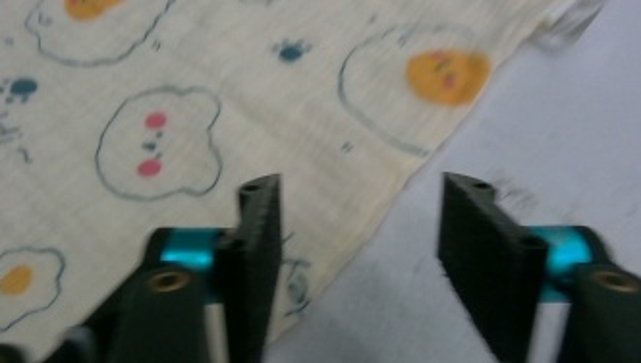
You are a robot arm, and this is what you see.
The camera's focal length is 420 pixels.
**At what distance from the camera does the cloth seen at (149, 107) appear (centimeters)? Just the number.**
17.3

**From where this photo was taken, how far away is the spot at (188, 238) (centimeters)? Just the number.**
8.0

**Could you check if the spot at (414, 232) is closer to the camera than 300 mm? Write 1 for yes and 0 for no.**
1

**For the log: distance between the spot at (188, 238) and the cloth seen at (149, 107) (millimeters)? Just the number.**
111

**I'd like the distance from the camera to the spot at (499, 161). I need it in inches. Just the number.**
6.2

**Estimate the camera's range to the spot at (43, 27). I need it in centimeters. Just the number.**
20.1

